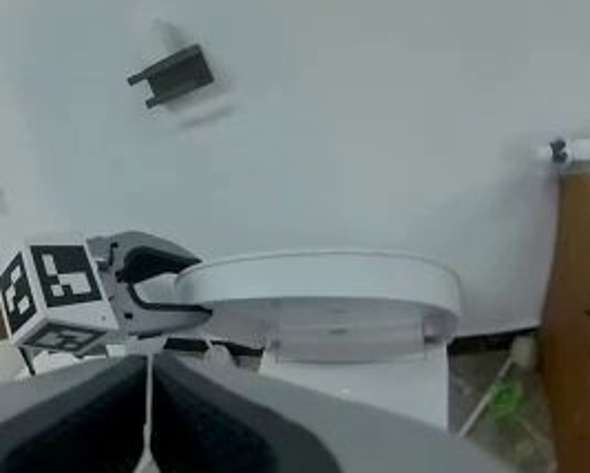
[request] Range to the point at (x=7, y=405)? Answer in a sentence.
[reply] Looking through the camera, the point at (x=7, y=405) is about 2 in away.
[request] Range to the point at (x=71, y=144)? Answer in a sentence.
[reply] Looking through the camera, the point at (x=71, y=144) is about 34 in away.
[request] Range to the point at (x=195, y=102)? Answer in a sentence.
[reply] Looking through the camera, the point at (x=195, y=102) is about 30 in away.
